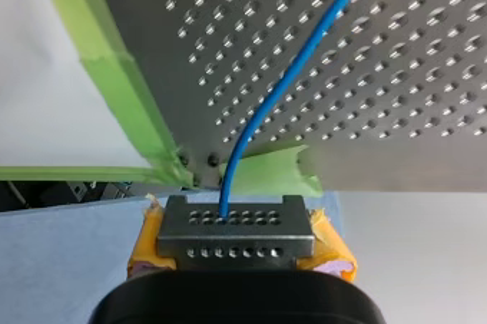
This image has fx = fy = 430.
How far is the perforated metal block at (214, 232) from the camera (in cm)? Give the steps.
Real span ≈ 4.0 cm
Opposite edges: (158, 232), (312, 232)
Span in the image = 312 - 158 = 154 px
Depth = focal length * real span / span in the image = 430 * 4.0 / 154 = 11.2 cm
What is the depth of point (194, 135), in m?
0.361
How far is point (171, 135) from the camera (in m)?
0.368
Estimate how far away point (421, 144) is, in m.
0.311
